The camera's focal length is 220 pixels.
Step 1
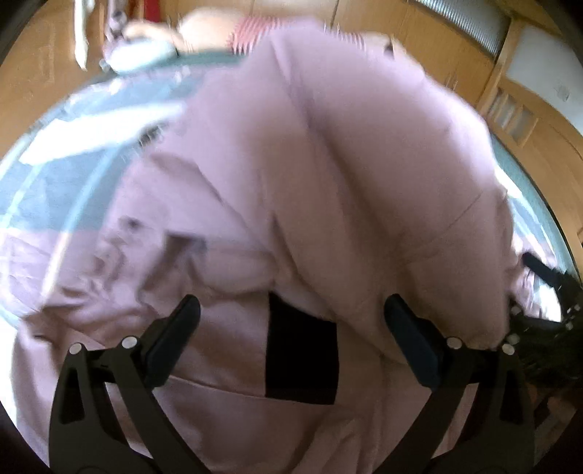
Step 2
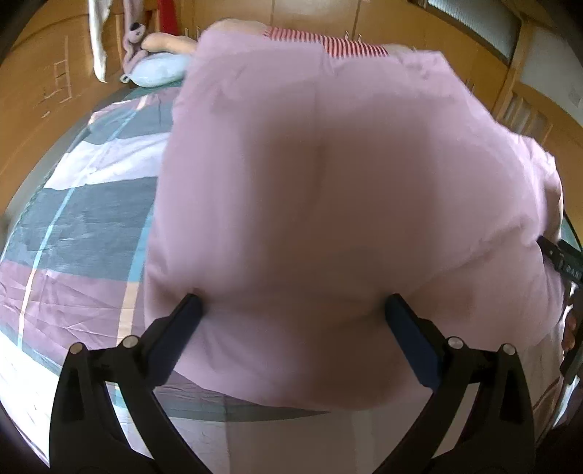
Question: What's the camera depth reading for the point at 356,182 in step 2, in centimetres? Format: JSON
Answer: {"value_cm": 11.3}

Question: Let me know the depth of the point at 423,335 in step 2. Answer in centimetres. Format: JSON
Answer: {"value_cm": 6.9}

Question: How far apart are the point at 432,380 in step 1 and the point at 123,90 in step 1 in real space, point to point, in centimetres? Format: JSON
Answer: {"value_cm": 68.2}

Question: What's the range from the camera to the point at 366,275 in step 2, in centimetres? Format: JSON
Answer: {"value_cm": 10.9}

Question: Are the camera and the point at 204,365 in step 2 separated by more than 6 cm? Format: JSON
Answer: {"value": true}

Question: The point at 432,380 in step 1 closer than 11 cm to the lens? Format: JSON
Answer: {"value": true}

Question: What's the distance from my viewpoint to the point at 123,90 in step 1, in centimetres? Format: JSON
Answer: {"value_cm": 35.0}

